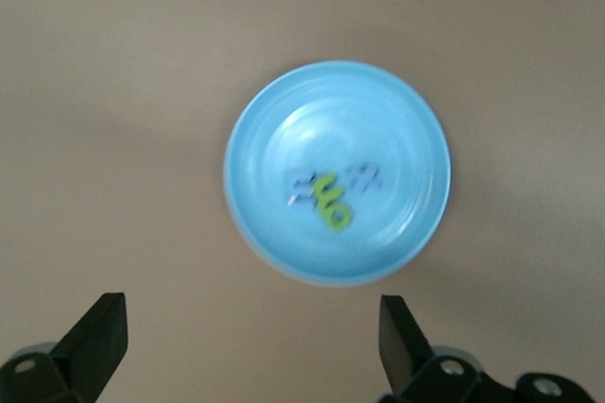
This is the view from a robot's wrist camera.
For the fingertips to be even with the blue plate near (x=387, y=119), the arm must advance 9 inches.
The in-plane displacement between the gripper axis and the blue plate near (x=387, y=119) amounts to 4 inches to the right and 3 inches up.
